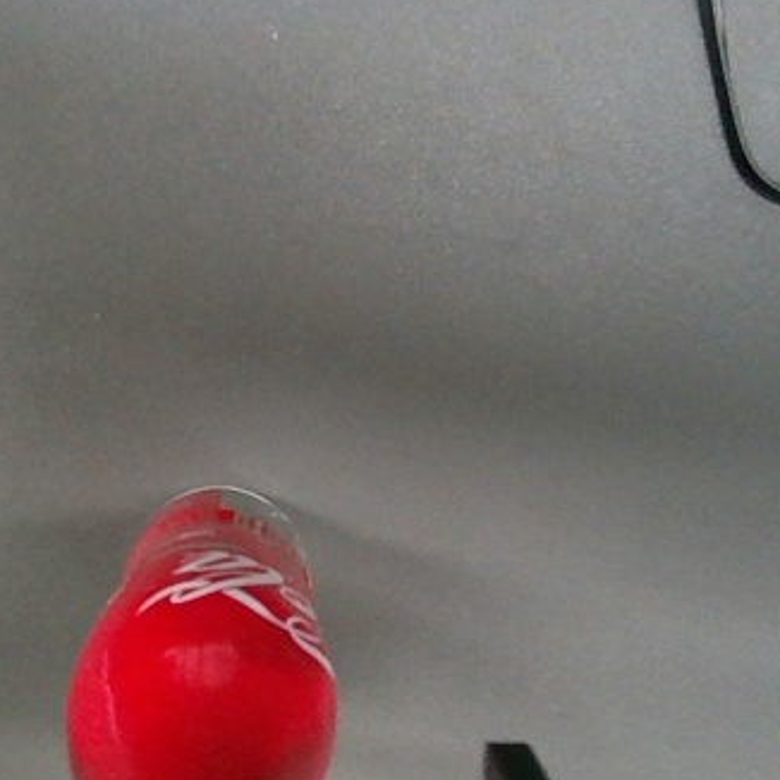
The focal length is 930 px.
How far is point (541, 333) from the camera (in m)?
0.271
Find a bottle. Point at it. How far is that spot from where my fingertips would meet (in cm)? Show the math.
Where the fingertips would meet: at (213, 765), depth: about 15.5 cm
Bottle: at (204, 680), depth: about 15.4 cm
Ahead = object depth - fingertip depth = 15.4 - 15.5 = -0.1 cm
Right of the fingertips: about -0.1 cm
Down from the fingertips: about -1.5 cm
Total distance = sqrt(ahead^2 + right^2 + down^2) = sqrt((-0.1)^2 + (-0.1)^2 + (-1.5)^2) = 1.5 cm
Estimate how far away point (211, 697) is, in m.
0.152
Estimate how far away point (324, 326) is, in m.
0.269
